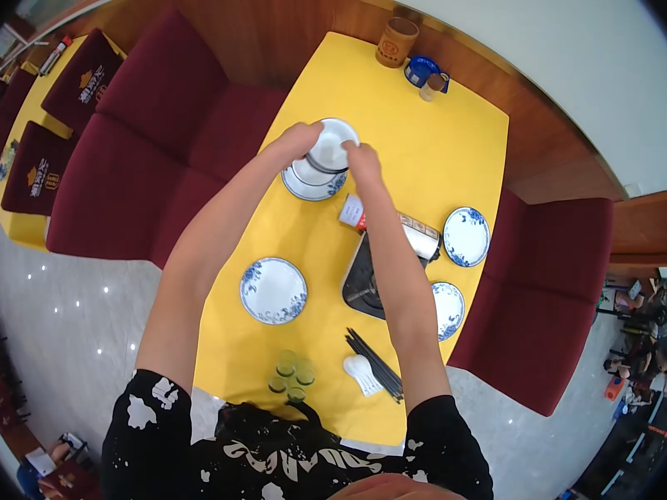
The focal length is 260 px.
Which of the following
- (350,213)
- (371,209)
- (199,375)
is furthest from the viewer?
(199,375)

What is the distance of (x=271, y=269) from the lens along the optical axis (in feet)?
1.943

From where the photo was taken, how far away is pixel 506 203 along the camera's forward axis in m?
0.967

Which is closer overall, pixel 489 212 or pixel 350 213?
pixel 350 213

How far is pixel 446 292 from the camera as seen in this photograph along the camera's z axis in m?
0.633

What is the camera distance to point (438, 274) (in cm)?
63.8

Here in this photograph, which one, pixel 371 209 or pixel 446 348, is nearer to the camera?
pixel 371 209

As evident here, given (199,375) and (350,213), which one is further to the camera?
(199,375)

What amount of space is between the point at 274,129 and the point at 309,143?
312mm

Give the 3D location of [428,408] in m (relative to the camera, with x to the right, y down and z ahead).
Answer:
(0.116, 0.193, 0.254)

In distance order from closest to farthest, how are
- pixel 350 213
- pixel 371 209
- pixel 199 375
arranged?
pixel 371 209, pixel 350 213, pixel 199 375

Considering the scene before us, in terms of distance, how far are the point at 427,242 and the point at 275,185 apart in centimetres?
38.5

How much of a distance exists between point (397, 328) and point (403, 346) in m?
0.029

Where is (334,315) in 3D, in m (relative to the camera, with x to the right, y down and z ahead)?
(0.002, 0.162, 0.621)

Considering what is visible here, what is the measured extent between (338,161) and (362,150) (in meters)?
0.097

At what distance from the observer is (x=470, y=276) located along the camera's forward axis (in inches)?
25.72

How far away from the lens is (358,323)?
0.619 meters

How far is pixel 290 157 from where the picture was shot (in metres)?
0.366

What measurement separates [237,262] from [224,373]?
315mm

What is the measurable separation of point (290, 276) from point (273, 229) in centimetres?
12.0

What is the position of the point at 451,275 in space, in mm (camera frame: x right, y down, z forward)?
(319, 69, 642)

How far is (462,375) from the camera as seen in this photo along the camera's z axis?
143.8 cm

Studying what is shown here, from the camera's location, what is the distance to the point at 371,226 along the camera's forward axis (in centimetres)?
40.6
